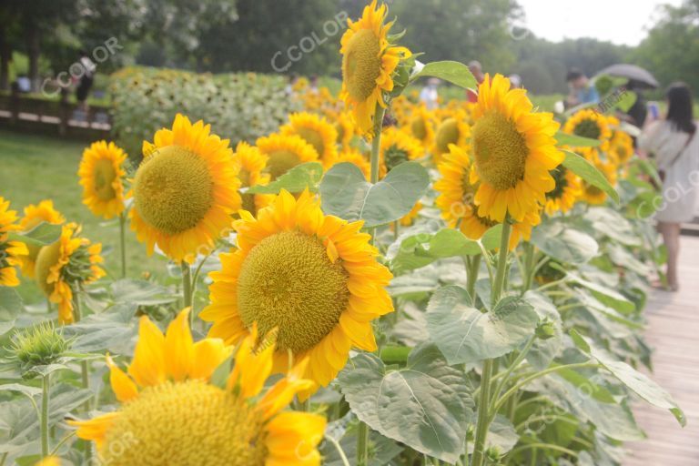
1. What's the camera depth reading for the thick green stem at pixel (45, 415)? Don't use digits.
five feet
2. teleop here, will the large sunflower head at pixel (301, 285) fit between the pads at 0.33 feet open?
nope
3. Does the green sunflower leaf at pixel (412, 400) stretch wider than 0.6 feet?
nope
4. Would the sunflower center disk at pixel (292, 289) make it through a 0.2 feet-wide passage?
nope
